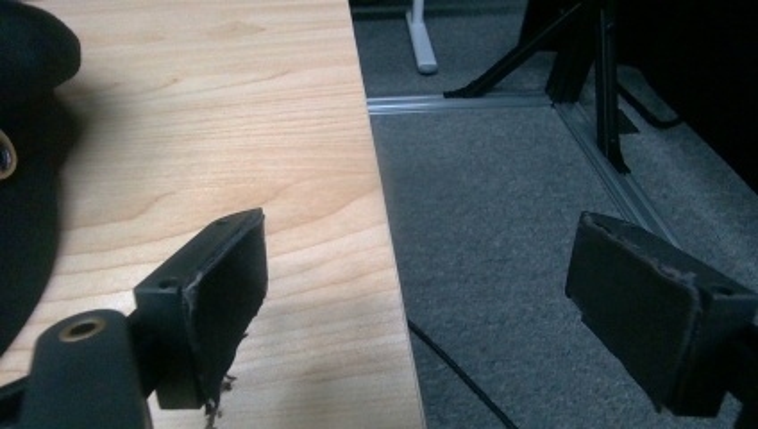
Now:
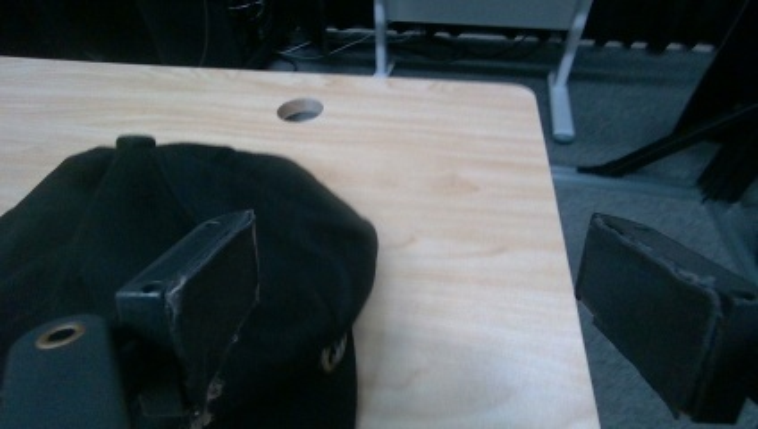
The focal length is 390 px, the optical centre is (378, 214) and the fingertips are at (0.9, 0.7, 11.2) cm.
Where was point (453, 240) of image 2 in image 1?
[227, 73]
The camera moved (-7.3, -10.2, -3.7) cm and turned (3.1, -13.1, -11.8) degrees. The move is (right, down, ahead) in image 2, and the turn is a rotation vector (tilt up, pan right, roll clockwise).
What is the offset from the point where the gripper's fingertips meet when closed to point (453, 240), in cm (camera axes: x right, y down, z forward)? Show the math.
In image 1: (227, 73)
Lens distortion: small
With the camera's turn undone = (227, 73) rotated by (-3.1, 13.1, 11.8) degrees = (351, 86)
Disparity in y = 86 - 240 = -154 px
Pixels from centre = 86 - 214 = -128 px
Depth = (focal length * move down - pixels from centre * move ahead) / disparity = (390 * (-10.2) - (-128) * (-3.7)) / (-154) = (-3978 - 473.6) / (-154) = -4451.6 / (-154) = 28.9 cm
Right of the camera = (x - centre x) * depth / focal length = (453 - 378) * 28.9 / 390 = 5.6 cm
Down from the camera = (y - centre y) * depth / focal length = (240 - 214) * 28.9 / 390 = 1.9 cm
Offset = (right, down, depth) - fingertips = (5.6, 1.9, 28.9) - (0.9, 0.7, 11.2) = (4.7, 1.2, 17.7) cm
Between the fingers? no
